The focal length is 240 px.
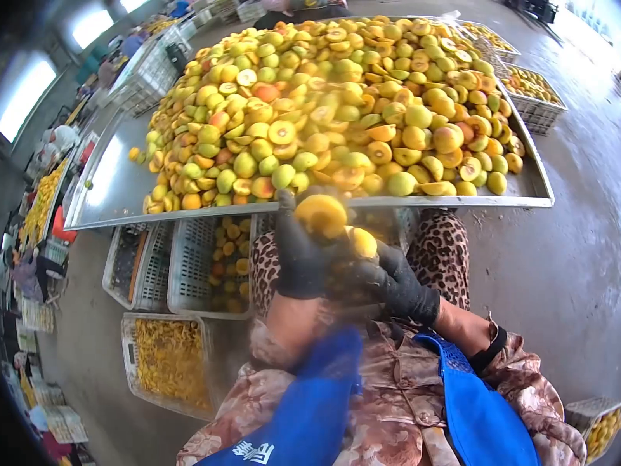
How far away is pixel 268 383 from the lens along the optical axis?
25.9 cm

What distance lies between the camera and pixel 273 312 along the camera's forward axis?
0.315 m

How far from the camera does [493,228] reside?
2.631ft

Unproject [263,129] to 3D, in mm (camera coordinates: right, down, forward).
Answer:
(-121, -254, 544)

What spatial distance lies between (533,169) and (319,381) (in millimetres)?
762

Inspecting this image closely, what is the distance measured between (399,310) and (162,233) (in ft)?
3.344

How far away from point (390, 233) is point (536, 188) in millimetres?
564

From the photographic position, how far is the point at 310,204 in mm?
321

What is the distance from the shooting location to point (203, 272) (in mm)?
929

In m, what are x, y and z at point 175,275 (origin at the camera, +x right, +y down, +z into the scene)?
(-0.492, 0.149, 0.758)

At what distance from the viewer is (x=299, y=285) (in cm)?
30.4

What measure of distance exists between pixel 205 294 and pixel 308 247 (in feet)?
2.611

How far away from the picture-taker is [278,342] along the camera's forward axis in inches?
11.84

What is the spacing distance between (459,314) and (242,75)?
81.3cm

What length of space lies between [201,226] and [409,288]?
0.912 meters

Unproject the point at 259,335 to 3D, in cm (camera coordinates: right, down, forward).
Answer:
(-7.6, 14.5, 31.4)

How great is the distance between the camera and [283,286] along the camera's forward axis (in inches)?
12.28

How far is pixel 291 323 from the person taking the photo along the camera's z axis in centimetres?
30.6
